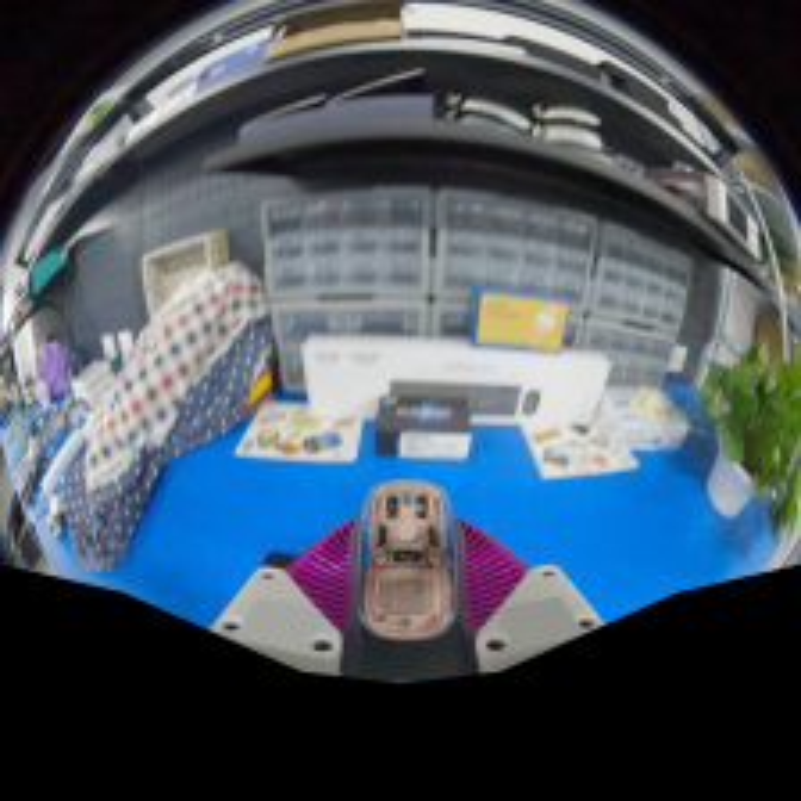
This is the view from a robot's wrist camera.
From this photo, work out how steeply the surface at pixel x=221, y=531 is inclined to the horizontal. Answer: 0 degrees
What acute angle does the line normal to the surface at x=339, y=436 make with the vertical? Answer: 1 degree
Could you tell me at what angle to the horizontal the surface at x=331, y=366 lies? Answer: 87 degrees
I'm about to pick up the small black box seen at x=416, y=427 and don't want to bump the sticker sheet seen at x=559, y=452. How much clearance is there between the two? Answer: 4.4 in
